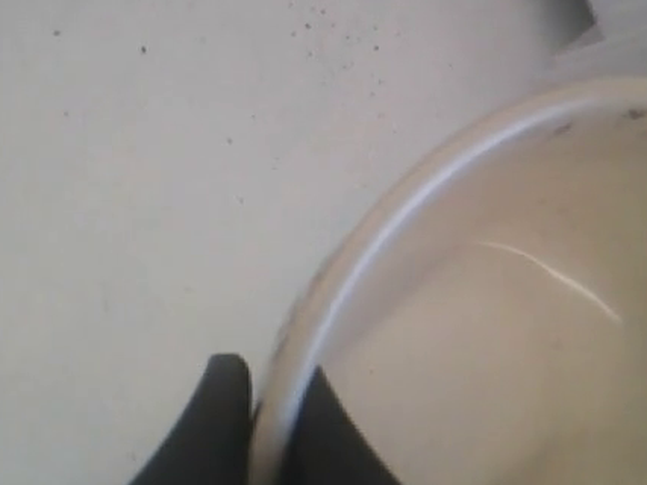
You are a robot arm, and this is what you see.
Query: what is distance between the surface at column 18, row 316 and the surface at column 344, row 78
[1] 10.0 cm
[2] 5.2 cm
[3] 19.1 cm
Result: 1
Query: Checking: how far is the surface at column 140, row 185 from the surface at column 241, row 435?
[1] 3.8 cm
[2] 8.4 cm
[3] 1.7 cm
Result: 2
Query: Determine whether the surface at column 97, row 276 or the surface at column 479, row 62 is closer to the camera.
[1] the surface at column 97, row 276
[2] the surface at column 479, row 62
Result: 1
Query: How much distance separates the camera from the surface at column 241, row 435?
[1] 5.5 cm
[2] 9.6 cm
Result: 2
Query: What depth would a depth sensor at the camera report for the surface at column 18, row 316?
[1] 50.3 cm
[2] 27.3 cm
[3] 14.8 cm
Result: 3
